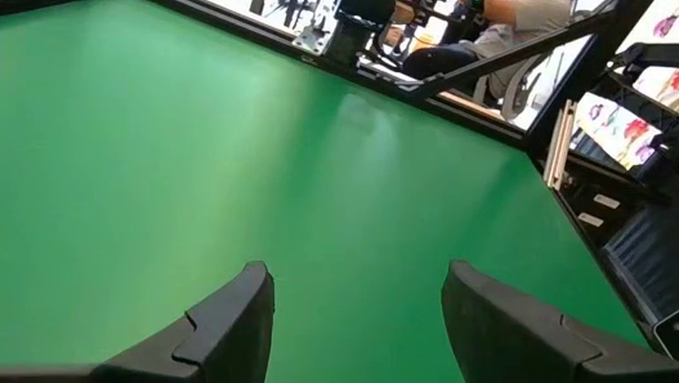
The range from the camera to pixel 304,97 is 23.4in.
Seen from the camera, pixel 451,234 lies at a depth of 17.2in.
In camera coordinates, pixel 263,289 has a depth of 3.5in.
